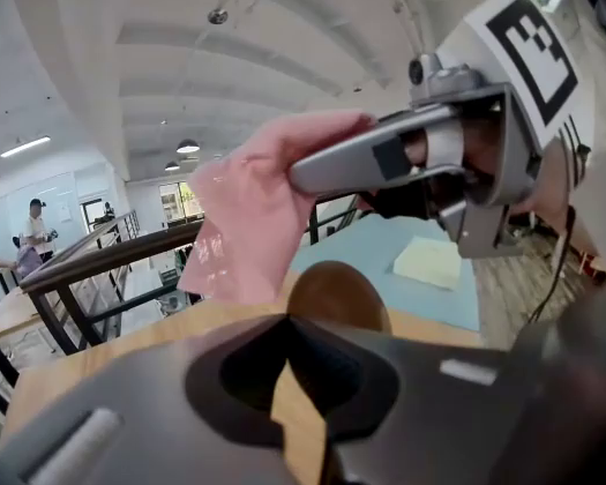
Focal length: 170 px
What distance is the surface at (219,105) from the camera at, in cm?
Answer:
approximately 374.8 centimeters
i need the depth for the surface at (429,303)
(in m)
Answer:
approximately 0.510 meters
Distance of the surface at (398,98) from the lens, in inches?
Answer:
approximately 153.5 inches
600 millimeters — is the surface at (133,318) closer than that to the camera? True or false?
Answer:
false
